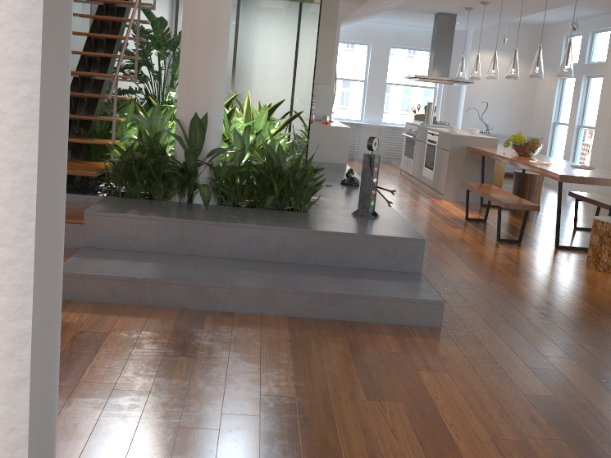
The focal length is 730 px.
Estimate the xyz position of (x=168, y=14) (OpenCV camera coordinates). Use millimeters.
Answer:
(-1696, -2656, 8938)

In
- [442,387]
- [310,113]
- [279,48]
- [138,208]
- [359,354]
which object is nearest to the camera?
[442,387]

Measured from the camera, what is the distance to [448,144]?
9.11m

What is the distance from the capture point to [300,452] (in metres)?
2.49

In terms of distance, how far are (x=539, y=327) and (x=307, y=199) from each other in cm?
177

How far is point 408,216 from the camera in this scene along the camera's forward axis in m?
7.66

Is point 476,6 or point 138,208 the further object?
point 476,6

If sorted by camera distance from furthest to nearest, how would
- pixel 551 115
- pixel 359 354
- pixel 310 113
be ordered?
pixel 551 115
pixel 310 113
pixel 359 354

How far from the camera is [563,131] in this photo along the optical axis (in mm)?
12188

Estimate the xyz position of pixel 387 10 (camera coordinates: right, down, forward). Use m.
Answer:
(1.25, -3.33, 11.03)

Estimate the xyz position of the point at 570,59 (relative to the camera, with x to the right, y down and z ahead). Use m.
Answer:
(2.42, -1.55, 6.63)

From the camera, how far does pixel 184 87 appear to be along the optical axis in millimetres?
4917

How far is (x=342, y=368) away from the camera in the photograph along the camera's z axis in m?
3.29

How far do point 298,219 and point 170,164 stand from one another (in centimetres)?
96

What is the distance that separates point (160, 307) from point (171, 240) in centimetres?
65

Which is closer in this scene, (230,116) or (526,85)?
(230,116)

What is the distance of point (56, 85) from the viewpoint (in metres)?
1.03

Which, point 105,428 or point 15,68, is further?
point 105,428

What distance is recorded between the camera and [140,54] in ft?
27.4

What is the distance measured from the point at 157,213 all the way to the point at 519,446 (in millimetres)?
2646

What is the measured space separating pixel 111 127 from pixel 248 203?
1.61m

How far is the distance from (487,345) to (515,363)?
245 mm

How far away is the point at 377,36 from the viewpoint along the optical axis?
13.5m
